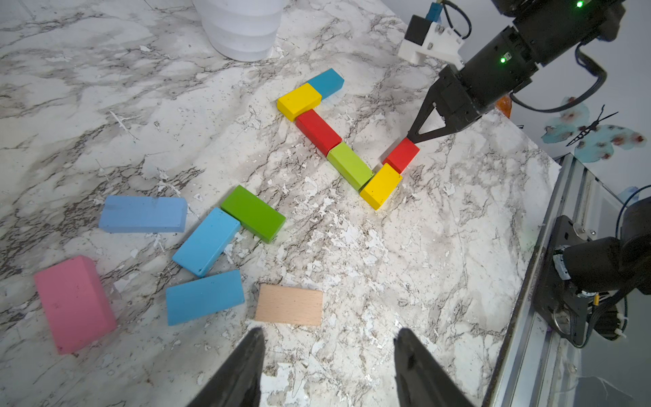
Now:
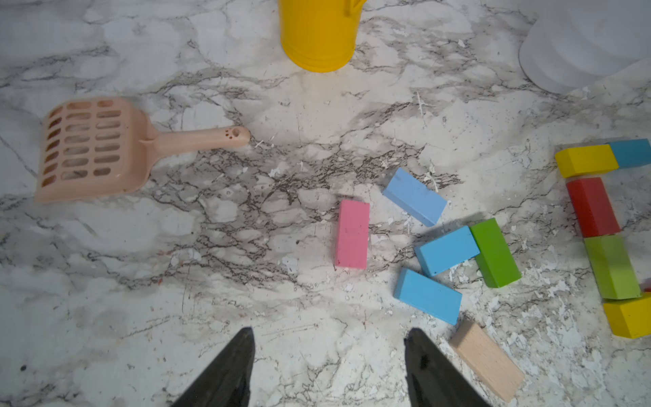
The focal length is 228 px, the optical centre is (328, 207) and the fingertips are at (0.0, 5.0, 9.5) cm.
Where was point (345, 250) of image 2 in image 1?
[67, 328]
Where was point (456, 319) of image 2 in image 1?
[246, 294]
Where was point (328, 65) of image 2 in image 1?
out of view
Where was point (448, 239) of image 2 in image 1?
[200, 231]
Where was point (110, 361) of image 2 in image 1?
out of view
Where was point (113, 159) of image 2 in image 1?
out of view
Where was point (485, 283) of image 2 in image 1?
[264, 242]
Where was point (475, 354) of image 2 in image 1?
[274, 310]
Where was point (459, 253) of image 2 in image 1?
[218, 236]
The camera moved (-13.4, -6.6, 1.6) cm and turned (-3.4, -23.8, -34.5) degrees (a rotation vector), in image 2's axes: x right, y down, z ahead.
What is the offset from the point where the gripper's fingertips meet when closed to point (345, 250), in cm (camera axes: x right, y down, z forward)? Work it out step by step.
Same point in image 1: (67, 328)
Lens distortion: small
With the camera's turn undone = (67, 328) rotated by (3.4, 23.8, 34.5) degrees = (209, 185)
Shift in x = 209 − 345 = -136 px
Pixels from centre = 209 − 328 = -119 px
Depth = (focal length × move right − pixels from centre × move ahead) / shift = (228 × (-13.4) − (-119) × 1.6) / (-136) = (-3055.2 − (-190.4)) / (-136) = -2864.8 / (-136) = 21.1 cm
Right of the camera ≈ 1.6 cm
Down from the camera ≈ 3.7 cm
From the fingertips = (right, down, depth) − fingertips = (1.6, 3.7, 21.1) − (0.0, 5.0, 9.5) = (1.6, -1.3, 11.6) cm
Between the fingers? no
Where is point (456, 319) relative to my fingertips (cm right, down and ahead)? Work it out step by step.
Same point in image 1: (246, 294)
Lens distortion: small
With the camera's turn undone = (246, 294) rotated by (3.4, 23.8, 34.5) degrees = (312, 244)
Shift in x = 312 − 456 = -144 px
Pixels from centre = 312 − 328 = -16 px
Depth = (focal length × move right − pixels from centre × move ahead) / shift = (228 × (-13.4) − (-16) × 1.6) / (-144) = (-3055.2 − (-25.6)) / (-144) = -3029.6 / (-144) = 21.0 cm
Right of the camera ≈ 11.8 cm
Down from the camera ≈ 9.6 cm
From the fingertips = (right, down, depth) − fingertips = (11.8, 9.6, 21.0) − (0.0, 5.0, 9.5) = (11.8, 4.6, 11.5) cm
Between the fingers? no
